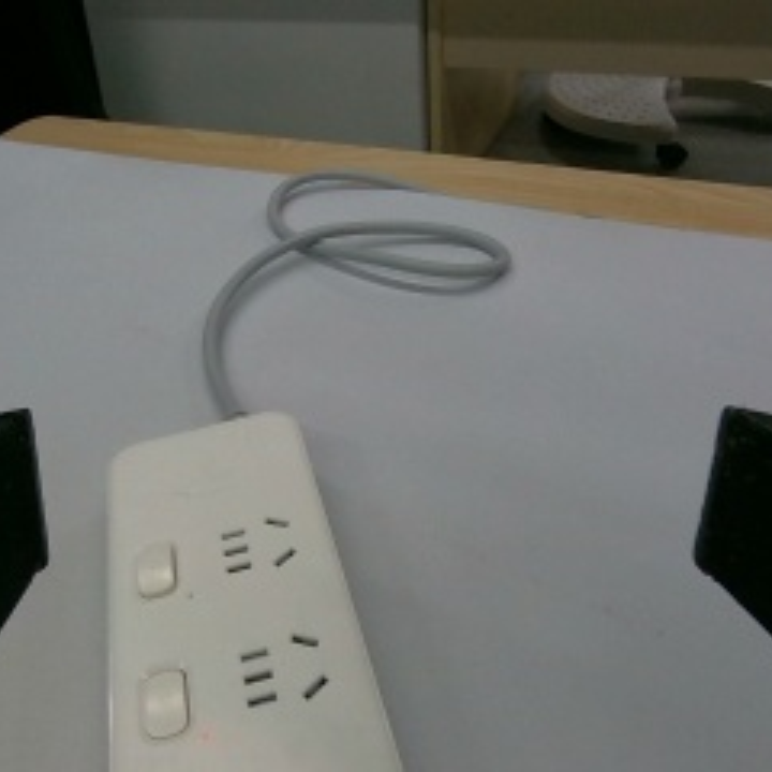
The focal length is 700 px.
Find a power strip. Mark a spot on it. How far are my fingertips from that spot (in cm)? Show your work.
Where the fingertips would meet: pixel (359, 426), depth ≈ 11.2 cm
Power strip: pixel (246, 693), depth ≈ 18.1 cm
Ahead = object depth - fingertip depth = 18.1 - 11.2 = 6.9 cm
Right of the fingertips ≈ -2.4 cm
Down from the fingertips ≈ 7.4 cm
Distance = √(ahead² + right² + down²) = √(6.9² + (-2.4)² + 7.4²) = 10.4 cm
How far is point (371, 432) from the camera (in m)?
0.284
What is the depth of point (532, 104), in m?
1.867
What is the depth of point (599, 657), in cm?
20.5
